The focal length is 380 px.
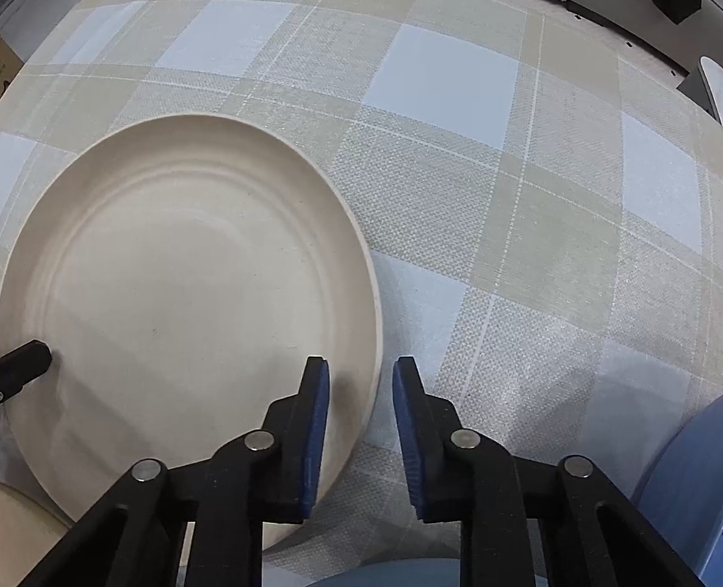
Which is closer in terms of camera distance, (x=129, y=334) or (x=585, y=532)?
(x=585, y=532)

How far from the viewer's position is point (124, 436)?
14.6 cm

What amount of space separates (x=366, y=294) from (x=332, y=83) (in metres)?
0.128

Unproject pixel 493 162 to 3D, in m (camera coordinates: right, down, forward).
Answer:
(0.069, -0.068, 0.178)

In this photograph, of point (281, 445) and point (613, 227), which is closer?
point (281, 445)

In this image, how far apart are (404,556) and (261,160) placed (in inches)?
7.78

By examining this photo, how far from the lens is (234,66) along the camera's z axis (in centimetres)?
19.3

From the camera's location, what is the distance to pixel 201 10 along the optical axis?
0.680ft

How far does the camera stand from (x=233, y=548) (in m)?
0.048

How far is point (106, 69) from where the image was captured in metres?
0.199

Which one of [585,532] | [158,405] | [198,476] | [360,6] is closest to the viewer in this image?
[585,532]

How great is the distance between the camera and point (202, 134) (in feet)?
0.534

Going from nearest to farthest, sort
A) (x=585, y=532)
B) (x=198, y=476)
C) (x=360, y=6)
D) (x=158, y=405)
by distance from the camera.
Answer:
1. (x=585, y=532)
2. (x=198, y=476)
3. (x=158, y=405)
4. (x=360, y=6)

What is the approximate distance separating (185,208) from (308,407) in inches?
5.05

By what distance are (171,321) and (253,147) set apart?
3.59 inches

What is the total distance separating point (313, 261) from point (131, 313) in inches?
3.77

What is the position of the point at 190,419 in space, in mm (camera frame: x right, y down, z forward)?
(-77, 58, 151)

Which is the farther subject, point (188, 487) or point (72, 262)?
point (72, 262)

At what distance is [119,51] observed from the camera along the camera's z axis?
20.3 centimetres

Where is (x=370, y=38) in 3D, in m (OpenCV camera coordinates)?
(0.006, -0.160, 0.197)

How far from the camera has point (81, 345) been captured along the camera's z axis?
0.155 meters

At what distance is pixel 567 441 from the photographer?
15.0 cm

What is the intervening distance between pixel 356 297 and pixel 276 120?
109mm
